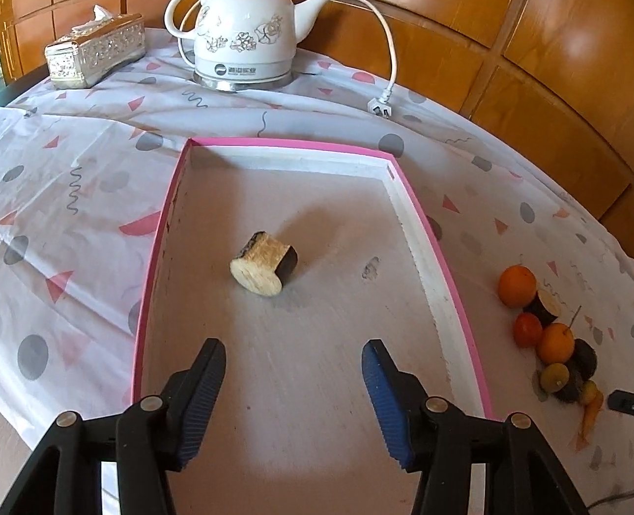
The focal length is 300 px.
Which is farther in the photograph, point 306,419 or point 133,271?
point 133,271

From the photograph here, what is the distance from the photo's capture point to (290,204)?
23.5cm

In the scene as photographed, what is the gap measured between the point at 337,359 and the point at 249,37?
1.202 ft

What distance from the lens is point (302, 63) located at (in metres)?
0.415

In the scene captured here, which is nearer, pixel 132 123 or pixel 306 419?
pixel 306 419

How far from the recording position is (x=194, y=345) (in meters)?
0.154

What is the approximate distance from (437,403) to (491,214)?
31.4cm

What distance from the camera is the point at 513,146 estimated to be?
16.48 inches

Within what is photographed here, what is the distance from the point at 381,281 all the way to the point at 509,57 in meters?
0.428

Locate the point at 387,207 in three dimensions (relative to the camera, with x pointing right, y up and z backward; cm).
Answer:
(6.2, 4.4, -25.8)

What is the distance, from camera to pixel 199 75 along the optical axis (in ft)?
1.149

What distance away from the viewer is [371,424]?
15.0 cm

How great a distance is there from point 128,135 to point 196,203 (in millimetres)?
139

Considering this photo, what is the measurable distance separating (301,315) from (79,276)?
154 millimetres

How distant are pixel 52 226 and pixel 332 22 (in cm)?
47.3

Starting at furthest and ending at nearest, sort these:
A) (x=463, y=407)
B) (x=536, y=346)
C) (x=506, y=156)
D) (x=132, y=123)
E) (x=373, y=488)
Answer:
1. (x=506, y=156)
2. (x=132, y=123)
3. (x=536, y=346)
4. (x=463, y=407)
5. (x=373, y=488)

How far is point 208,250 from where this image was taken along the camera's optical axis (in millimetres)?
193

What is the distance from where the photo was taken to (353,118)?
0.308 metres

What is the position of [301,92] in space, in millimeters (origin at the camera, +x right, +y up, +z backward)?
(-18, 231, -378)

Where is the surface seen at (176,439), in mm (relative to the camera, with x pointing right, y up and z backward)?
(-35, -46, -60)

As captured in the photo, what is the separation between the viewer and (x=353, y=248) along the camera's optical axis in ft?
0.728

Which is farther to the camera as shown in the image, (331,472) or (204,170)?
(204,170)

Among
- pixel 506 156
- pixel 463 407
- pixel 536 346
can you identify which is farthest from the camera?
pixel 506 156
